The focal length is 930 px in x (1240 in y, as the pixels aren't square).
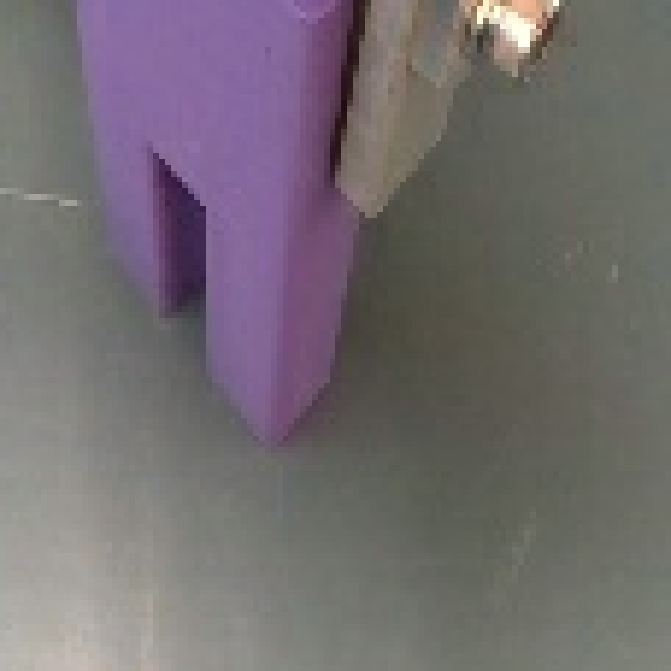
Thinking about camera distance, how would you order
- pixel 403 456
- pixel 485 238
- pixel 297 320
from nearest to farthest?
pixel 297 320
pixel 403 456
pixel 485 238

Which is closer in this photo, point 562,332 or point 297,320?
point 297,320

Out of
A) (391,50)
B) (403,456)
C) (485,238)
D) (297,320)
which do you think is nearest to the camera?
(391,50)

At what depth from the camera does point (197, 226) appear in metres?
0.21

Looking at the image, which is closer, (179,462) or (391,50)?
(391,50)

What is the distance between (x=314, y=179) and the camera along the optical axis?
148 mm

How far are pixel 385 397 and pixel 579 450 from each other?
4.0 cm

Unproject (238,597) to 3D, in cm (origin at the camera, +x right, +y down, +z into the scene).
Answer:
(-1.9, 3.8, 18.4)

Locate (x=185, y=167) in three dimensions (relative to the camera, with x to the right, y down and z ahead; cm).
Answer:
(-2.8, -2.4, 17.0)

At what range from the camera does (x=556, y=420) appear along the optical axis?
206 mm

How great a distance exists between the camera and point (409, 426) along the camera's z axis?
201mm

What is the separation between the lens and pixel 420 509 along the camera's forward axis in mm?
195

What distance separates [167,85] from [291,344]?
4.6cm

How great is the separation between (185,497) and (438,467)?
0.171 feet

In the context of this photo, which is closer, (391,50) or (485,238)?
(391,50)

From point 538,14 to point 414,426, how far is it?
3.74 inches

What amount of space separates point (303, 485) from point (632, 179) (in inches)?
3.89

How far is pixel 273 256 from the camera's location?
6.41 inches

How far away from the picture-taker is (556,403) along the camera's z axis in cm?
20.7

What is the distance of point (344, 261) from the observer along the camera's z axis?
7.13 inches

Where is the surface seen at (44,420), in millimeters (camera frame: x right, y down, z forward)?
(-62, 14, 191)

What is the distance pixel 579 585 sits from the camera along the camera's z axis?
0.19 m

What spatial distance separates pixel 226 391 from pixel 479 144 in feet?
0.26
